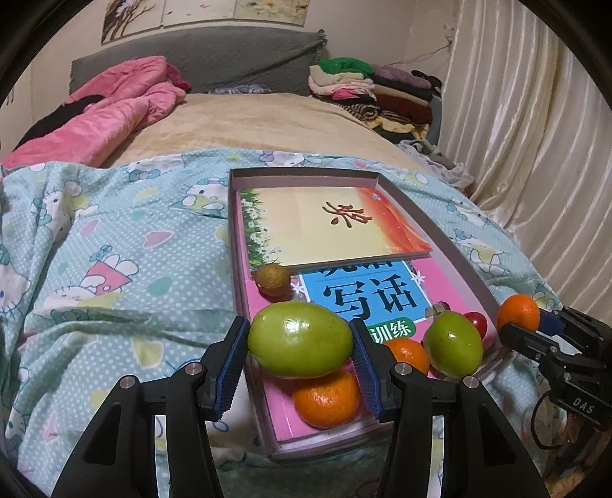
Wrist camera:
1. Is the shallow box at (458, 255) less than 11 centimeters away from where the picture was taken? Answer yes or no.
no
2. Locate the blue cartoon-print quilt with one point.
(115, 245)
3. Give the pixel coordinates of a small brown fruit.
(272, 279)
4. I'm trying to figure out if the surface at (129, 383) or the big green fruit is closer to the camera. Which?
The surface at (129, 383), by the look of it.
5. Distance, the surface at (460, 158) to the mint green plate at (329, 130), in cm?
I don't see any mint green plate in this image.
